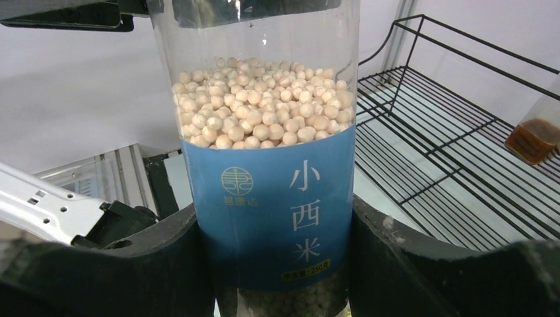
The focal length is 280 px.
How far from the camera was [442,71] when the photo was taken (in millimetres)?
722

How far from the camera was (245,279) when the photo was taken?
9.0 centimetres

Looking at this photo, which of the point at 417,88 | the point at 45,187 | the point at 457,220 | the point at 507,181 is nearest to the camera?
the point at 45,187

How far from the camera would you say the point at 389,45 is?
0.81 meters

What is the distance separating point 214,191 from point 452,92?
76.0 cm

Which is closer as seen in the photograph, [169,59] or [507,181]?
[169,59]

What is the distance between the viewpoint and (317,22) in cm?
7.0

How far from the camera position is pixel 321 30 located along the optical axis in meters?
0.07

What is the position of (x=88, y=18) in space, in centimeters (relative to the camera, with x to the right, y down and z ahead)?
(-7.1, -5.2, 10.2)

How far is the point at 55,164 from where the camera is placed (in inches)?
22.69

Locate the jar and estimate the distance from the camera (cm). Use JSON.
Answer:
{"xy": [267, 191], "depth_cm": 7.7}

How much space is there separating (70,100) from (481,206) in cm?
78.4

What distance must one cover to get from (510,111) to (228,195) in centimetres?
75.2

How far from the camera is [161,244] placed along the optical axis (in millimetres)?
74

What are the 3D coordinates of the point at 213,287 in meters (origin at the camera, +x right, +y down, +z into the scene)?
(-0.026, 0.047, 0.105)

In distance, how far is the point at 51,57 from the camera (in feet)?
1.50

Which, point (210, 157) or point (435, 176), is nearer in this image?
point (210, 157)

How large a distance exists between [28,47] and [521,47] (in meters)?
0.88
